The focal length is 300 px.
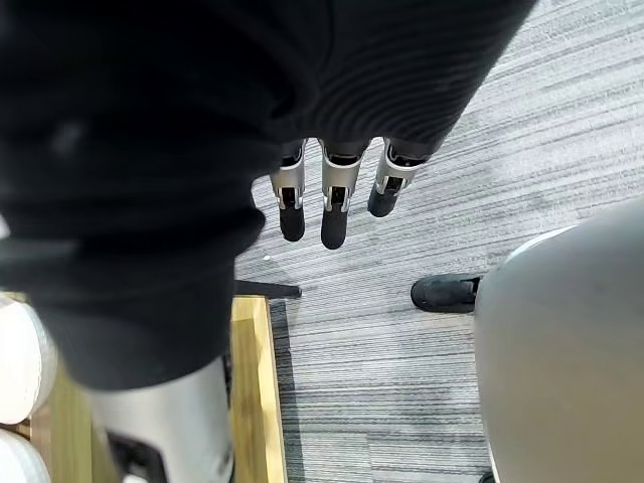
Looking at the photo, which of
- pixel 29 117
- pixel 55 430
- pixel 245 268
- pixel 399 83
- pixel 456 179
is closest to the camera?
pixel 29 117

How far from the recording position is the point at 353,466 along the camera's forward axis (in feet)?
1.84

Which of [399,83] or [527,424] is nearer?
[399,83]

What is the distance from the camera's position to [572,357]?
130 mm

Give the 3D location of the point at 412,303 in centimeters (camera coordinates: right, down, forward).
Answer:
(17.9, 8.9, 54.6)

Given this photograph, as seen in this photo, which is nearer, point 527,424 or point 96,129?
point 96,129

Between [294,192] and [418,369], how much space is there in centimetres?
49.8

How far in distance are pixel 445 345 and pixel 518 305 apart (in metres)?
0.40

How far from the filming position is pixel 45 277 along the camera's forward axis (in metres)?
0.04

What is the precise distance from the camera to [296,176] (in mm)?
121

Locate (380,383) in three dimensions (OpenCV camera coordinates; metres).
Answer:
(0.125, 0.238, 0.556)

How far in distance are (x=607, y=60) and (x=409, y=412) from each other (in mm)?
656

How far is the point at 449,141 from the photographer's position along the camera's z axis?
0.55m

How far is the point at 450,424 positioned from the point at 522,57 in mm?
632

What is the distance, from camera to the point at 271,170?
0.211 ft

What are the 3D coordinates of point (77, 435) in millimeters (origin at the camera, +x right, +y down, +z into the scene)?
(-197, 152, 252)

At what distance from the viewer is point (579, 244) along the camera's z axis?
0.14 m

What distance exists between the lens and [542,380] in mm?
140

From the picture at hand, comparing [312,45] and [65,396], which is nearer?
[312,45]

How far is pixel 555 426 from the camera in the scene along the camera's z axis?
0.14m

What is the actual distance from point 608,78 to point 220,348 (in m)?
0.69

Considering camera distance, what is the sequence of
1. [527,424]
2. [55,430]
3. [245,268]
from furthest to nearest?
[245,268], [55,430], [527,424]

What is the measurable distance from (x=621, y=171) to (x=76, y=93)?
643 millimetres
